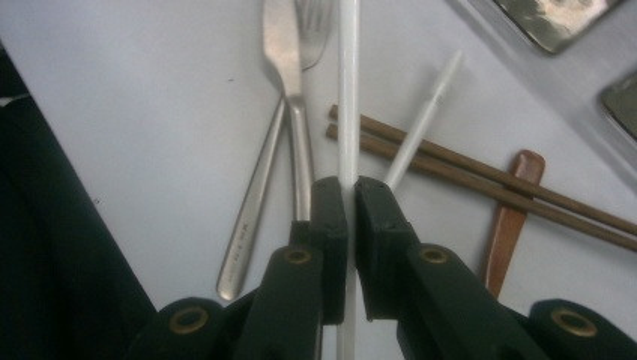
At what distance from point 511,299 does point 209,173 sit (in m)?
0.171

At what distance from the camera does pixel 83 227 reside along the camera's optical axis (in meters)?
0.186

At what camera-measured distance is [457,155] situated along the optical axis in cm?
17.2

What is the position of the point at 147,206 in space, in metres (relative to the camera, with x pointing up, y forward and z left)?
(-0.014, 0.172, 0.090)

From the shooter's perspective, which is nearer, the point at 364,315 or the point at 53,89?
the point at 364,315

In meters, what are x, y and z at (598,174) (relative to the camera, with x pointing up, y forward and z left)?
(0.003, 0.182, -0.157)

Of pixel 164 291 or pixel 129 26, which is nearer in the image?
pixel 164 291

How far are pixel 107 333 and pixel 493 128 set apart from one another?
0.845ft

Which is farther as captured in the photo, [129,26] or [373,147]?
[129,26]

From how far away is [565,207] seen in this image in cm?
16.7

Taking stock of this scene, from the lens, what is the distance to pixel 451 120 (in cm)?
18.7

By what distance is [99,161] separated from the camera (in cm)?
17.7

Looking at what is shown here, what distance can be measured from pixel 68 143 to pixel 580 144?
28.8 centimetres

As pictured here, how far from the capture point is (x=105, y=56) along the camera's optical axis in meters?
0.191

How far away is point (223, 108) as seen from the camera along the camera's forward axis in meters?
0.185

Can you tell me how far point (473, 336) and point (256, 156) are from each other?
15.0cm

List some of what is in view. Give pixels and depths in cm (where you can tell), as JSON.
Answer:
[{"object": "fork", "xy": [251, 218], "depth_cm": 16.9}, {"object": "table", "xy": [135, 113], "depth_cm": 18.4}, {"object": "white chopstick", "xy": [347, 90]}]

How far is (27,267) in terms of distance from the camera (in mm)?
189
